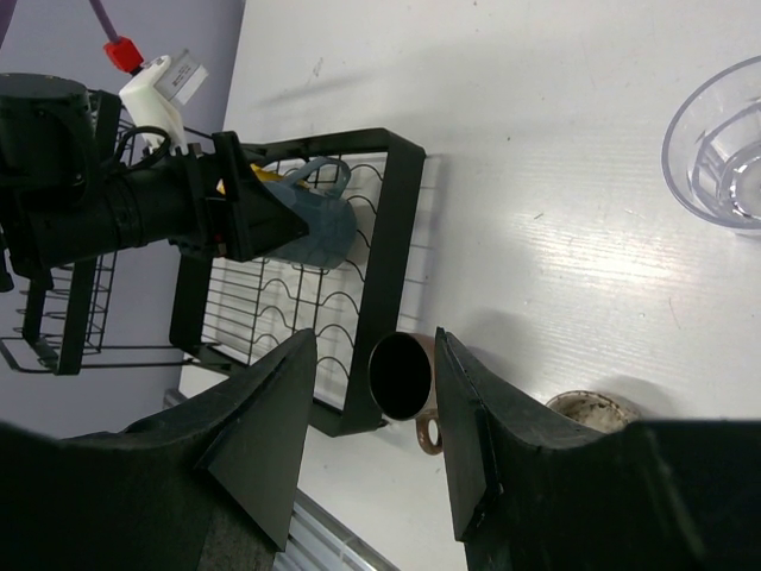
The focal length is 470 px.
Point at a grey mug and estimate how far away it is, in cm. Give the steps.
Location: (328, 217)
Edge pixels: (309, 161), (313, 266)
Apparent size = sqrt((313 - 309)^2 + (266 - 161)^2) = 105 px
Actual size ≈ 10.6 cm
Depth = focal length * actual size / apparent size = 470 * 10.6 / 105 = 47.4 cm
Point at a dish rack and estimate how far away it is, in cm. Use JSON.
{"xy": [236, 309], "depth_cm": 68.3}
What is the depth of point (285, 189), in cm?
44.6
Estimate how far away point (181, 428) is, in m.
0.07
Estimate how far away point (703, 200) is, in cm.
29.3
